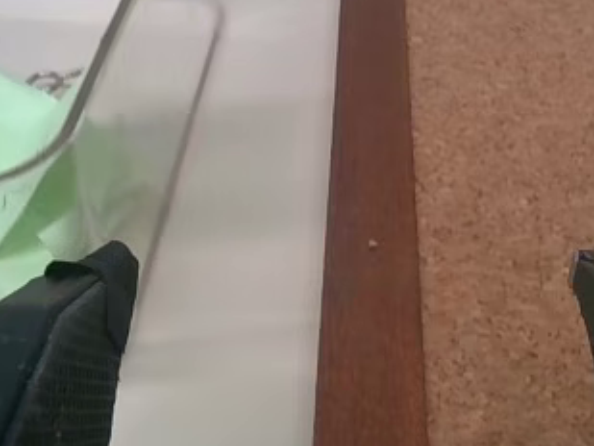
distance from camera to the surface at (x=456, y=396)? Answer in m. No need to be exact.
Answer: ~0.13 m
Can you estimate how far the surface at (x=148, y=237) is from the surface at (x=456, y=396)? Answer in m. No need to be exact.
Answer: ~0.08 m
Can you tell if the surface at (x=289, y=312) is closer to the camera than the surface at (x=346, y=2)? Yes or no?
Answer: yes
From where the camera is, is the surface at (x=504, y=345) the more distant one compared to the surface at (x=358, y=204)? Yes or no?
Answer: no
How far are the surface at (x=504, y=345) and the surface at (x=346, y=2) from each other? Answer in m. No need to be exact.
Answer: ~0.13 m
